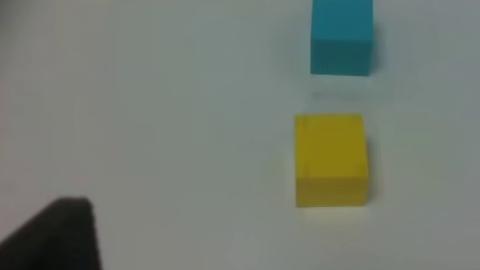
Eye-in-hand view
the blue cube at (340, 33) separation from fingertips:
29.4cm.
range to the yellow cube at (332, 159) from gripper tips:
24.0cm.
